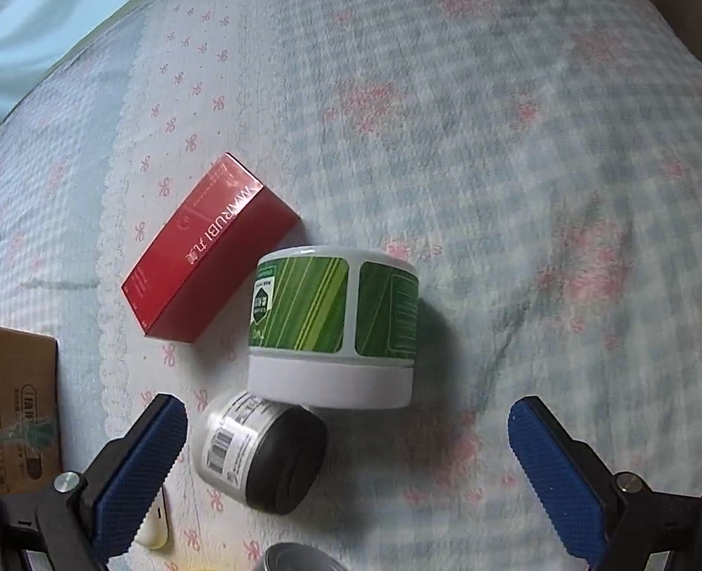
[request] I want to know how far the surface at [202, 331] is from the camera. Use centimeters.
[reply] About 22 cm from the camera.
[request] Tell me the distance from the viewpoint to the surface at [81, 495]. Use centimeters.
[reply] Its depth is about 6 cm.
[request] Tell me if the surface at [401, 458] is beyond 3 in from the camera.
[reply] yes
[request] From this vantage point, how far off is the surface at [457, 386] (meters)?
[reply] About 0.17 m.
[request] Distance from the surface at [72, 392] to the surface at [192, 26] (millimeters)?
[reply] Approximately 373 mm.
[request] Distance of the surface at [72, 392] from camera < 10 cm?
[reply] no
